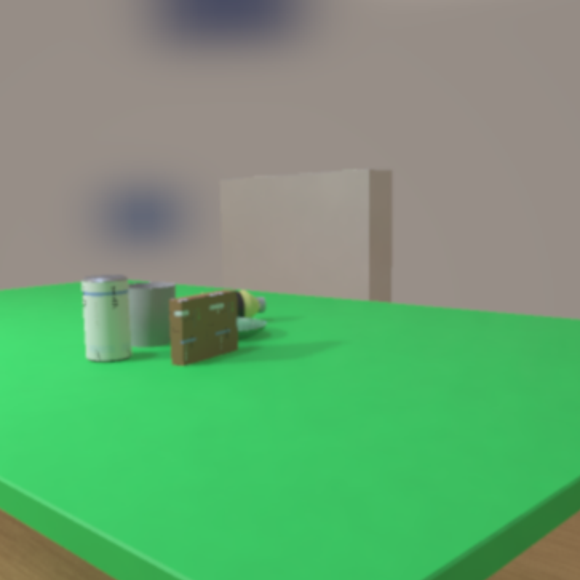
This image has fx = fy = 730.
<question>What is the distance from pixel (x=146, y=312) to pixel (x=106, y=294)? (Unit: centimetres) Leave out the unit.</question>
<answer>11.9</answer>
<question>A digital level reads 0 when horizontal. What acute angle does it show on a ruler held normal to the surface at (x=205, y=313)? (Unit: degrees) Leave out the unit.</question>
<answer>0</answer>
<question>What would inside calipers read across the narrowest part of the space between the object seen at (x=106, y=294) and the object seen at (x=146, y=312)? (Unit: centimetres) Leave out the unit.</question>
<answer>4.4</answer>
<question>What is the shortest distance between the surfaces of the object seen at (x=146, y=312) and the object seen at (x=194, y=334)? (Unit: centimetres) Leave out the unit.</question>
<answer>9.3</answer>
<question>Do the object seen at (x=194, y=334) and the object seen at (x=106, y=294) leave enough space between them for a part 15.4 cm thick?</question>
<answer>no</answer>
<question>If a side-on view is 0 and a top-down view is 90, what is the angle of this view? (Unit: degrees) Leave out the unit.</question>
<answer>6</answer>
